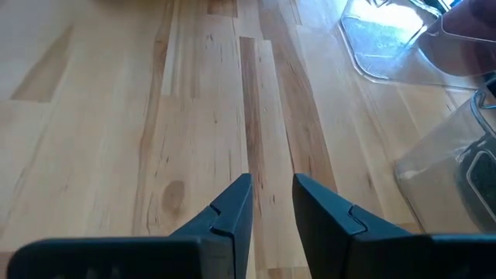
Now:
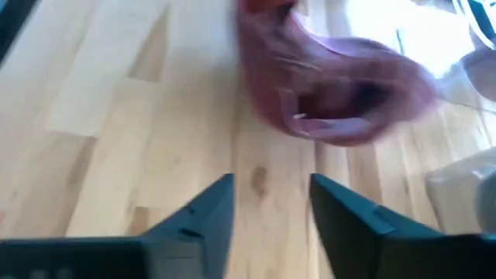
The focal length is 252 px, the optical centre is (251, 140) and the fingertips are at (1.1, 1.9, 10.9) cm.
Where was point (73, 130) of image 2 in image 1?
out of view
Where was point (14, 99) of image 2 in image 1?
out of view
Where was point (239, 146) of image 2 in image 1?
[151, 161]
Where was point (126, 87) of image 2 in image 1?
[9, 109]
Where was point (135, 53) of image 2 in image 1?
[23, 77]
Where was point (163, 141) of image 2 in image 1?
[50, 162]
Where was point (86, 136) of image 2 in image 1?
out of view
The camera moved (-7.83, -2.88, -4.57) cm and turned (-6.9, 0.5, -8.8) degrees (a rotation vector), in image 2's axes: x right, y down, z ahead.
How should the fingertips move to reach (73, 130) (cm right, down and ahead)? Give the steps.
Same point in image 1: out of view, so can't triangulate
Estimated depth: about 22.1 cm
Right of the camera: about -15.9 cm
Down from the camera: about -0.9 cm
From the fingertips = (right, down, depth) - fingertips = (-15.9, -0.9, 22.1) - (1.1, 1.9, 10.9) = (-17.0, -2.8, 11.2) cm
Between the fingers? no
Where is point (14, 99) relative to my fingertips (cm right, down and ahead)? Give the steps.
Same point in image 1: out of view, so can't triangulate
Estimated depth: about 21.6 cm
Right of the camera: about -20.6 cm
Down from the camera: about -3.6 cm
From the fingertips = (right, down, depth) - fingertips = (-20.6, -3.6, 21.6) - (1.1, 1.9, 10.9) = (-21.7, -5.5, 10.7) cm
Between the fingers? no
